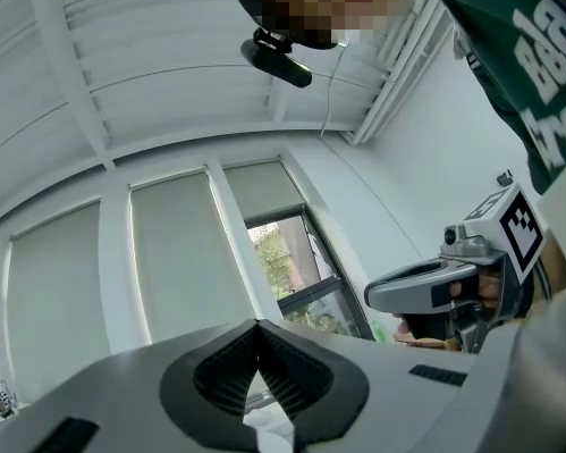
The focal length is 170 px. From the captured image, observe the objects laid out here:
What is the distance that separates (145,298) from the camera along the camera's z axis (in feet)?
2.91

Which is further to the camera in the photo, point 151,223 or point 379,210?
point 379,210

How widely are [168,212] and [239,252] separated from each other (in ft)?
2.43

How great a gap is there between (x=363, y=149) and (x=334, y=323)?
2.29 m

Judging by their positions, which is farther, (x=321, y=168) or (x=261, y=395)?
(x=321, y=168)

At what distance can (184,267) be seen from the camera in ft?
3.52

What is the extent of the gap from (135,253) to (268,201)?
1218 millimetres

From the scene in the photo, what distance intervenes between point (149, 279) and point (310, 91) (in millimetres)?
2296

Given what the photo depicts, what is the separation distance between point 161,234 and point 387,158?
2921mm

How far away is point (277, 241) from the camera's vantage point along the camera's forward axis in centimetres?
168.4

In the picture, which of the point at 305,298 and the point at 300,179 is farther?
the point at 300,179

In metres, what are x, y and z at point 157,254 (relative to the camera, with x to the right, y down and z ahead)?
(-0.925, 0.203, 1.046)

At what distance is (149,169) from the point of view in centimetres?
118.1

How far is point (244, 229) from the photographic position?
45.47 inches

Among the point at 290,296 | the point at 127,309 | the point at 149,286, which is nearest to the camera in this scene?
the point at 127,309

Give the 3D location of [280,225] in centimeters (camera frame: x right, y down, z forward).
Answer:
(-2.2, -1.2, 177.1)

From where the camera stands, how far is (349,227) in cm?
148.0

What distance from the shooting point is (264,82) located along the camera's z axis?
131.8cm

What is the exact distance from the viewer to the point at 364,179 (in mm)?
1920

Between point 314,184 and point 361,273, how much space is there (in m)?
0.88

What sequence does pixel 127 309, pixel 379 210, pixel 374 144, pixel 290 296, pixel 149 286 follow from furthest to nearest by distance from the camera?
pixel 374 144 > pixel 379 210 > pixel 290 296 > pixel 149 286 > pixel 127 309

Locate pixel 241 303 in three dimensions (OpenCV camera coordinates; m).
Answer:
(-0.280, 0.535, 1.086)

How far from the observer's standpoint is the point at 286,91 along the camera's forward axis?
1.37m
